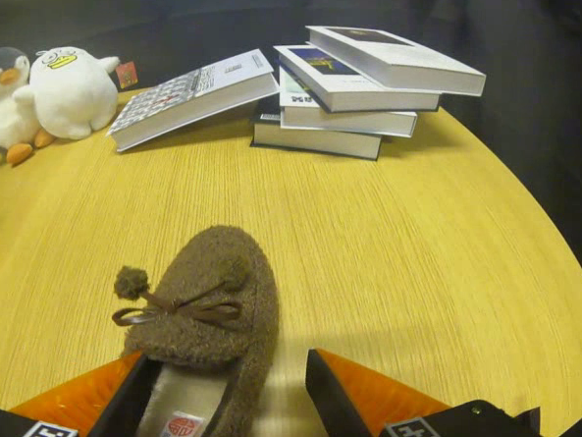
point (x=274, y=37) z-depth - 68 cm
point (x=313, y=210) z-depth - 33 cm
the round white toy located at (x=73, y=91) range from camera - 39 cm
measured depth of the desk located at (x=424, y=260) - 29 cm
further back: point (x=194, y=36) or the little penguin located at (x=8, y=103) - point (x=194, y=36)
